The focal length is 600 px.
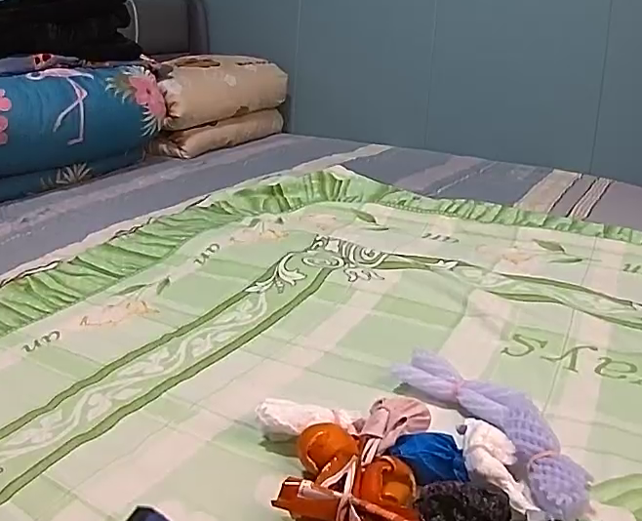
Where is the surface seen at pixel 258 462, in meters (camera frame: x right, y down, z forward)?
(-0.060, 0.179, 0.515)

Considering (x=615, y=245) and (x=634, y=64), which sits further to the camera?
(x=634, y=64)

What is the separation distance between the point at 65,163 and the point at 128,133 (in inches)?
8.52

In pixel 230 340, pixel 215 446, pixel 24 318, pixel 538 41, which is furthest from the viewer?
pixel 538 41

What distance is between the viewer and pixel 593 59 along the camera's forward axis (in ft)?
5.494

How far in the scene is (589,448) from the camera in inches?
20.23

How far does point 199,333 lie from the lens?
773mm

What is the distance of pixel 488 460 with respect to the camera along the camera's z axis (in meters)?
0.437

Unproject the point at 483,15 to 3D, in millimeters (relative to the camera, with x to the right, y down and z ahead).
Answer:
(512, -840, 1852)

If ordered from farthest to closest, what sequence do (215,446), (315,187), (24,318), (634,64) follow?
(634,64)
(315,187)
(24,318)
(215,446)

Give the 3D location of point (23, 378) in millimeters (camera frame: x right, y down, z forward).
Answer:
(-366, 129, 657)

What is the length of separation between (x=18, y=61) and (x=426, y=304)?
4.418ft

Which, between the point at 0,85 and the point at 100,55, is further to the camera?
the point at 100,55

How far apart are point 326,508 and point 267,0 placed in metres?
2.337

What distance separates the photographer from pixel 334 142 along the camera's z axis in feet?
7.311

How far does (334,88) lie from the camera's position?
2277 mm

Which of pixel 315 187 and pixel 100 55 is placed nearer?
pixel 315 187

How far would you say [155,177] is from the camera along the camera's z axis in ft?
5.498

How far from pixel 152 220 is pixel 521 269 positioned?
750 millimetres

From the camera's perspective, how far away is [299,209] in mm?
1278

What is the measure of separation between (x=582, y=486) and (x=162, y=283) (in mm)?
709

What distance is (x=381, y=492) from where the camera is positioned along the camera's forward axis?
0.436 metres

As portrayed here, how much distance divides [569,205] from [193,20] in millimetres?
1921
